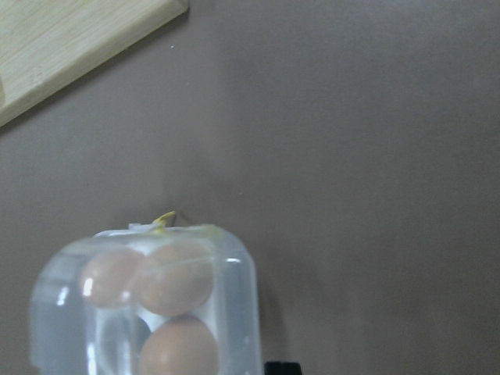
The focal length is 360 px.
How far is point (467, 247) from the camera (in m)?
0.182
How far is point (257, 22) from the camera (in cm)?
23.6
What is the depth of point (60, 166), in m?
0.307
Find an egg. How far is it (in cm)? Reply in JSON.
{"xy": [184, 343], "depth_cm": 19.7}
